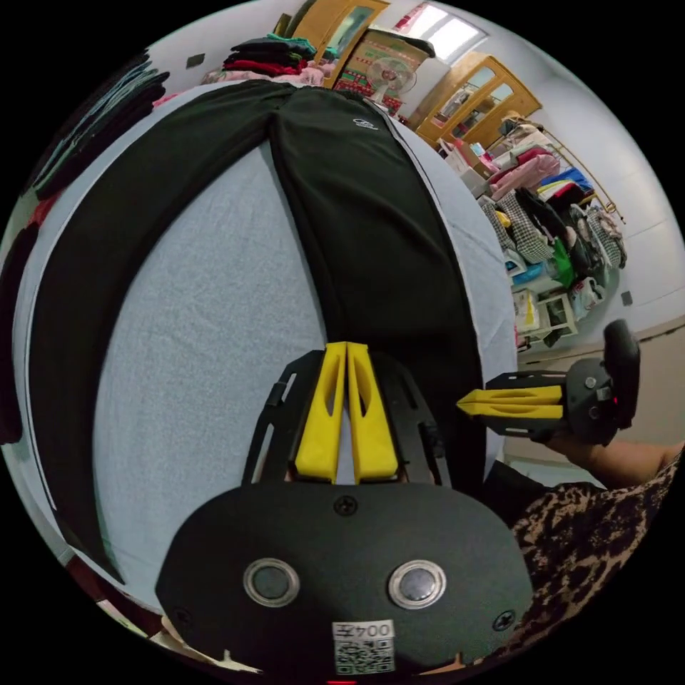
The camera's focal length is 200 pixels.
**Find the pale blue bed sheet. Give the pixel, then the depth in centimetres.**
(207, 335), 16.7 cm

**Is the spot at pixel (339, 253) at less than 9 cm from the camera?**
no

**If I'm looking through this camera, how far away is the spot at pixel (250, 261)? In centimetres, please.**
19.0 cm

